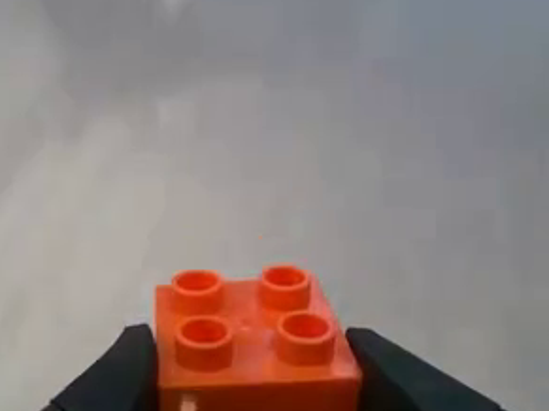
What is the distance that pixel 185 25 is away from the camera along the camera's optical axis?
36.0 cm

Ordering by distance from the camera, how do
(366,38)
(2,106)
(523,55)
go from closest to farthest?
(2,106)
(366,38)
(523,55)

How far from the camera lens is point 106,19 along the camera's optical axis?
341 millimetres

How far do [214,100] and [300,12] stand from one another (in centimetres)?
9.5

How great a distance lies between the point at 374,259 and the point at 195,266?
10.1 centimetres

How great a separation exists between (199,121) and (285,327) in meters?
0.255

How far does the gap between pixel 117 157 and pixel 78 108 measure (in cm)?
3.4

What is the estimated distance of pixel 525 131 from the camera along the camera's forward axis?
426mm

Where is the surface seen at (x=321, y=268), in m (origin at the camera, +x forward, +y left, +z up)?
(0.326, -0.023, -0.033)

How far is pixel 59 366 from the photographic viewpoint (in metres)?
0.256

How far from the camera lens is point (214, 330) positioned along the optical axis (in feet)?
0.305

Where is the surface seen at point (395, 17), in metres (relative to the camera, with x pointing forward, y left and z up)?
(0.426, -0.076, 0.122)

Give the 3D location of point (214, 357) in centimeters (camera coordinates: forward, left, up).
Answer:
(8.7, 0.9, -2.2)

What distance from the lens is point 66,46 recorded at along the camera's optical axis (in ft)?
1.065

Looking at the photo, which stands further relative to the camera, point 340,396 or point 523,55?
point 523,55

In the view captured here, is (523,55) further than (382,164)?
Yes

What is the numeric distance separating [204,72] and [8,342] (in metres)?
0.184

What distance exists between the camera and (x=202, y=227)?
310 mm

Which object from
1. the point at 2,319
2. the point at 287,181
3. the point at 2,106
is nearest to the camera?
the point at 2,319

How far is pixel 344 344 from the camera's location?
0.318 feet

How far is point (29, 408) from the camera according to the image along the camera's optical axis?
9.60 inches

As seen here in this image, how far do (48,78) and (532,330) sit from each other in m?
0.299

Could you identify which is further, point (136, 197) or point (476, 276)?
point (476, 276)
